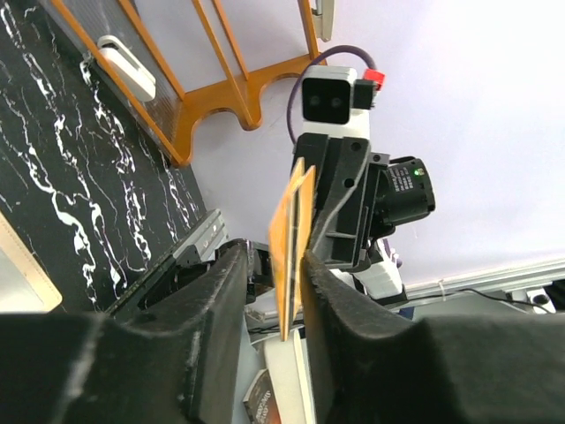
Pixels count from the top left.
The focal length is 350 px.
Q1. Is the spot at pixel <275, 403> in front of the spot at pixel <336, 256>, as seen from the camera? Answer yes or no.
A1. No

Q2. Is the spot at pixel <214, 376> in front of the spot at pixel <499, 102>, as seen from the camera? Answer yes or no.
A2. Yes

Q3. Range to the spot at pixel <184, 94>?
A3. 689 millimeters

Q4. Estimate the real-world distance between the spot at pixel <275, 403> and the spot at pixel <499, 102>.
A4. 795 millimeters

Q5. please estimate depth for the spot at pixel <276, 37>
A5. 634 millimeters

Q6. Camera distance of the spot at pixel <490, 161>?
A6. 677 millimeters

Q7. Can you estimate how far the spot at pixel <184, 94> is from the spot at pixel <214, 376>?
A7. 694 millimeters

